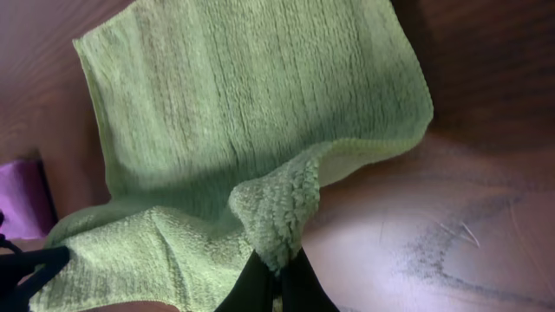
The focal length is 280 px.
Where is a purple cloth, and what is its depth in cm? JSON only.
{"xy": [28, 224], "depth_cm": 40.2}
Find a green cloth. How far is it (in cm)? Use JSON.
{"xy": [258, 94], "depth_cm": 17.3}
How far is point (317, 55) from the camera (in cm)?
15.2
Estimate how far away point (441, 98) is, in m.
0.125
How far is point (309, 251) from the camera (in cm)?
17.7
